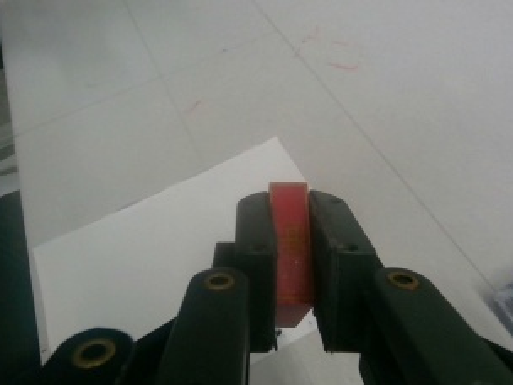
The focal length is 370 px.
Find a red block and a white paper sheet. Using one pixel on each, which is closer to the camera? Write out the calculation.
Red block: pixel (287, 193), depth: about 11.1 cm
White paper sheet: pixel (115, 269), depth: about 18.8 cm
Depths: 11.1 < 18.8
Closer: red block
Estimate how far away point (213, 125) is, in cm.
23.0
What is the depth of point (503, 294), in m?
0.156
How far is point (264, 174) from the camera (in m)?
0.207
